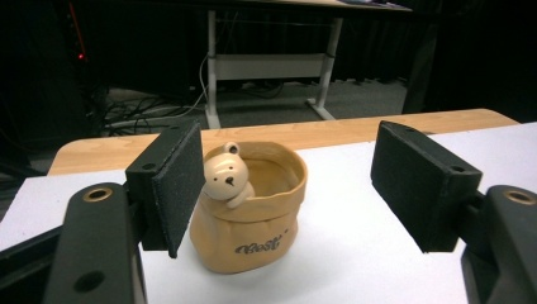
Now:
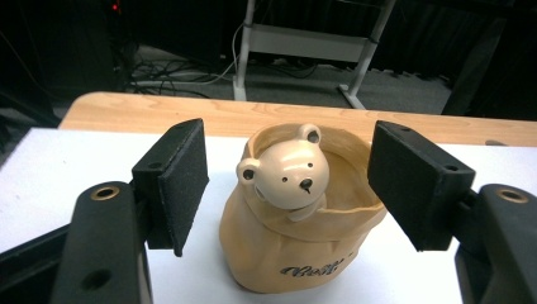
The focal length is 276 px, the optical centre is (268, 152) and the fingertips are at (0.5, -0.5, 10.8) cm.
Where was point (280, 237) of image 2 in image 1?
[227, 223]
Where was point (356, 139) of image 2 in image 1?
[282, 148]
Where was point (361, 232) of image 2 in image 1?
[287, 211]
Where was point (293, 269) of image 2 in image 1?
[243, 247]
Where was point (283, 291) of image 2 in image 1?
[244, 270]
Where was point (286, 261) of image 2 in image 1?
[237, 241]
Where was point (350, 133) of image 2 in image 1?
[277, 144]
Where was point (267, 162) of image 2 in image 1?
[205, 170]
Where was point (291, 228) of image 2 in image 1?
[232, 214]
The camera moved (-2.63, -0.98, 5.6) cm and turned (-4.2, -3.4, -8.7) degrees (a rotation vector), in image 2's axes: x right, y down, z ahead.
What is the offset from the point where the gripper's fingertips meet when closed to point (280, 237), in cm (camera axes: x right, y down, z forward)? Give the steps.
In image 1: (227, 223)
Lens distortion: small
Without the rotation = (227, 223) rotated by (4.2, 3.4, 8.7) degrees = (236, 196)
Parallax in x = 236 - 280 = -44 px
Pixels from centre = 236 - 268 = -32 px
Depth = (focal length * move right - pixels from centre * move ahead) / parallax = (276 * (-2.63) - (-32) * 5.6) / (-44) = (-725.88 - (-179.2)) / (-44) = -546.68 / (-44) = 12.4 cm
Right of the camera = (x - centre x) * depth / focal length = (280 - 268) * 12.4 / 276 = 0.5 cm
Down from the camera = (y - centre y) * depth / focal length = (237 - 152) * 12.4 / 276 = 3.8 cm
From the fingertips = (right, down, depth) - fingertips = (0.5, 3.8, 12.4) - (0.5, -0.5, 10.8) = (0.0, 4.3, 1.6) cm
Would the fingertips close on that exact spot? no
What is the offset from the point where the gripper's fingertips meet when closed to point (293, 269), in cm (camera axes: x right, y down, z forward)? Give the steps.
In image 1: (243, 247)
Lens distortion: small
Without the rotation = (243, 247) rotated by (4.2, 3.4, 8.7) degrees = (248, 221)
Parallax in y = 221 - 269 = -48 px
Pixels from centre = 221 - 152 = 69 px
Depth = (focal length * move down - pixels from centre * move ahead) / parallax = (276 * (-0.98) - 69 * 5.6) / (-48) = (-270.48 - 386.4) / (-48) = -656.88 / (-48) = 13.7 cm
Right of the camera = (x - centre x) * depth / focal length = (293 - 268) * 13.7 / 276 = 1.2 cm
Down from the camera = (y - centre y) * depth / focal length = (269 - 152) * 13.7 / 276 = 5.8 cm
From the fingertips = (right, down, depth) - fingertips = (1.2, 5.8, 13.7) - (0.5, -0.5, 10.8) = (0.7, 6.3, 2.9) cm
Would the fingertips close on that exact spot? no
